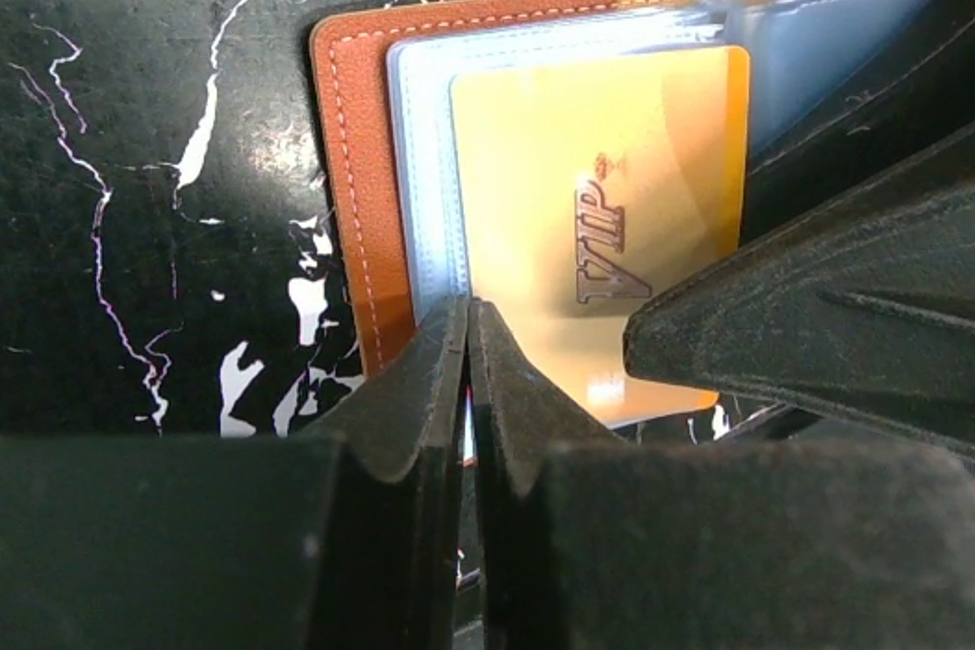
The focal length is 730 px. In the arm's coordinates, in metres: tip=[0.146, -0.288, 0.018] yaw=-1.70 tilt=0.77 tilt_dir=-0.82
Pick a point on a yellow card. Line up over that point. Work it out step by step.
Yellow card: pixel (601, 167)
Where the gripper would land: (441, 300)
Gap right in the image: about 0.022 m
Gap up in the image: about 0.031 m
Image right, in the arm's axes = (cos(yaw), sin(yaw)) = (cos(-1.70), sin(-1.70)) = (-0.129, -0.992)
Image up, in the arm's axes = (-sin(yaw), cos(yaw)) = (0.992, -0.129)
Move = gap right * image right + gap up * image up = 0.022 * (-0.129, -0.992) + 0.031 * (0.992, -0.129) = (0.028, -0.026) m
New position = tip + move = (0.146, -0.288) + (0.028, -0.026) = (0.174, -0.314) m
Length of the move = sqrt(0.028^2 + (-0.026)^2) = 0.038 m
Lined up already (within 0.02 m)? 0.038 >= 0.02, so no
